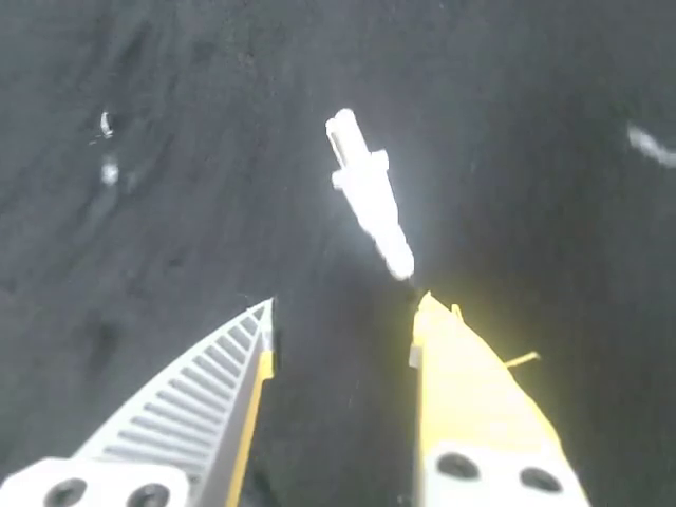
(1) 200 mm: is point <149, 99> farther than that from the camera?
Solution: Nope.
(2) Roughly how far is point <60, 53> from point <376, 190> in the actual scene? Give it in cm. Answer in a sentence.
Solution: The distance of point <60, 53> from point <376, 190> is about 10.6 cm.
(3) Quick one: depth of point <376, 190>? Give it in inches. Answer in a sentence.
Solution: Looking through the camera, point <376, 190> is about 6.2 in away.
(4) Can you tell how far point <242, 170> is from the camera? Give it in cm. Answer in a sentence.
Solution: Along the camera's viewing axis, point <242, 170> is 15.4 cm out.
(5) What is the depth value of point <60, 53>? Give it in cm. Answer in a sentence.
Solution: Relative to the camera, point <60, 53> sits at a depth of 14.6 cm.
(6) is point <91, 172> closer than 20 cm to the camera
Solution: Yep.
